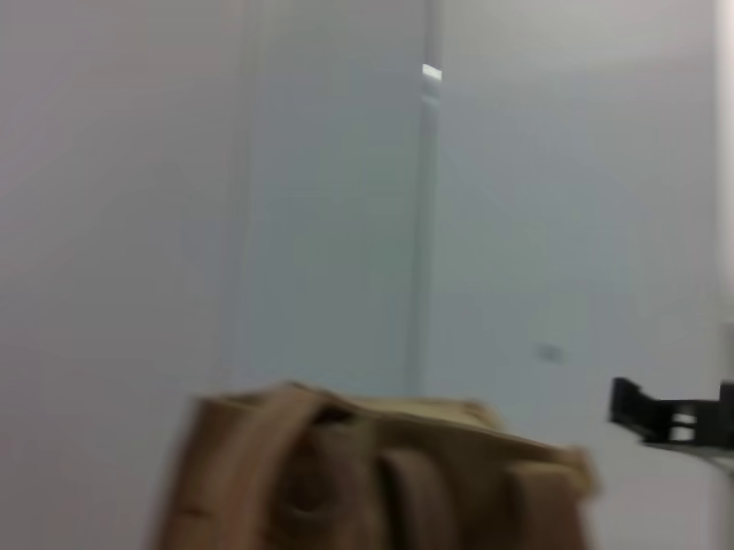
1. Work out whether the surface at (696,163) or the surface at (447,117) is the more distant one.
the surface at (447,117)
2. Can you measure the surface at (696,163) to the surface at (410,84)?
about 17.8 inches
3. Check whether the surface at (463,79) lies at a greater depth than the surface at (682,17). Write 1 for yes and 0 for no.
1
